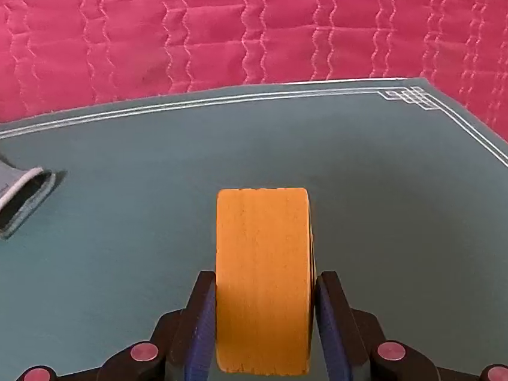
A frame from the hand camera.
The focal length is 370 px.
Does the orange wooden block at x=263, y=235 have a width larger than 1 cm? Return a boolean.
True
